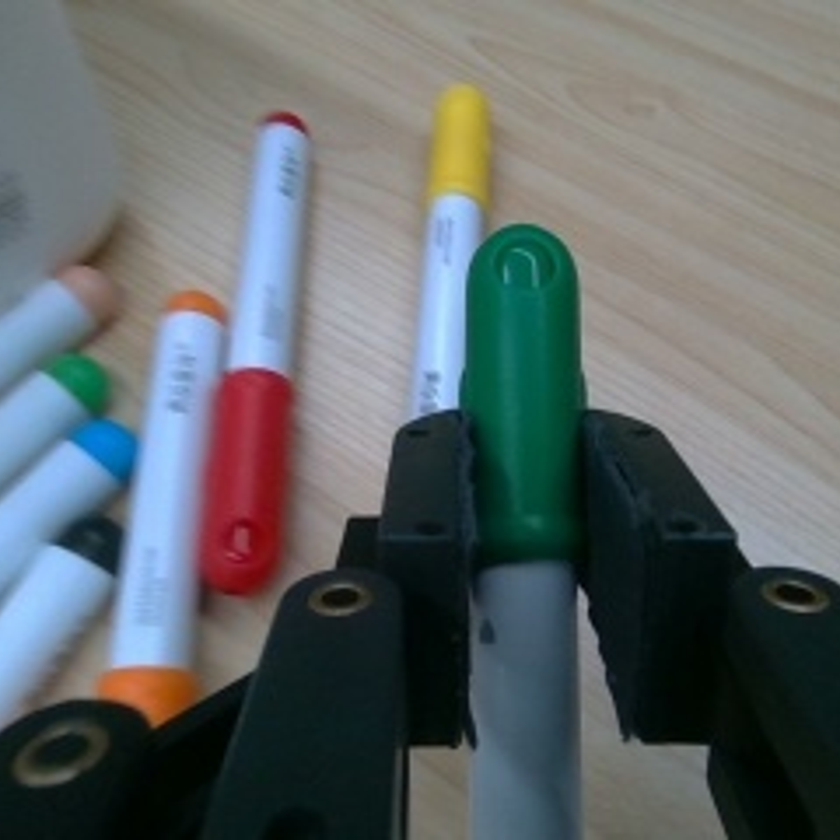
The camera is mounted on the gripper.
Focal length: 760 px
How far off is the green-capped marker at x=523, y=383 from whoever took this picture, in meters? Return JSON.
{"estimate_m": 0.10}
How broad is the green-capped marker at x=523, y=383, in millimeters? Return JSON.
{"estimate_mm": 17}
